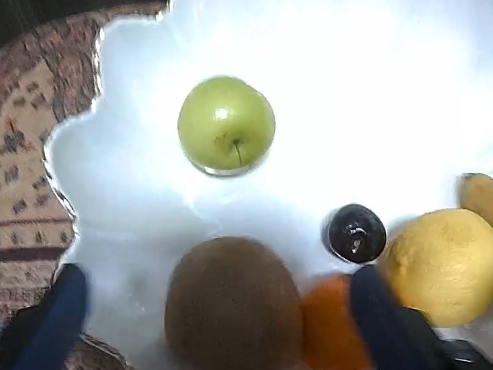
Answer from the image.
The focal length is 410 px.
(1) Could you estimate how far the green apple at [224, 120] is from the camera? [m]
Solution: 0.185 metres
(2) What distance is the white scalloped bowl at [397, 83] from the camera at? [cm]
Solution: 22.8 centimetres
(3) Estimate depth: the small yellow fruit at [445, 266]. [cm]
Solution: 14.2 centimetres
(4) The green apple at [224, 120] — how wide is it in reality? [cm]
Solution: 4.7 centimetres
